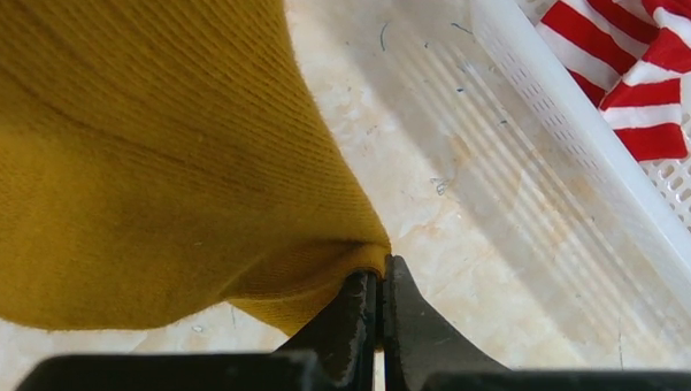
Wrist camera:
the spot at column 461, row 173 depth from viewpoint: 307 mm
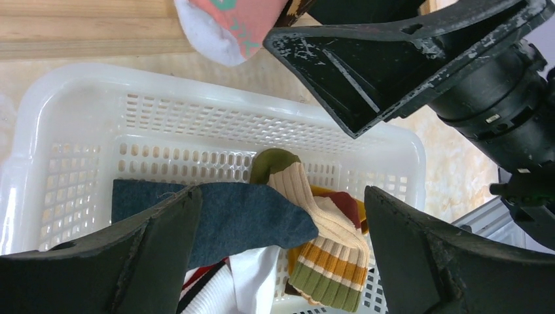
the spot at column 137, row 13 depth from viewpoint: 237 mm
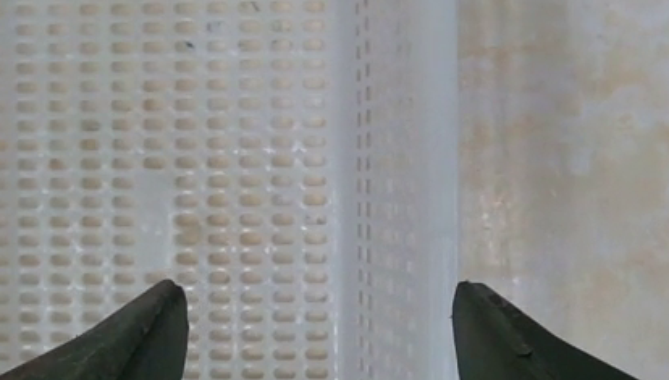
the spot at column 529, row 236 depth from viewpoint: 349 mm
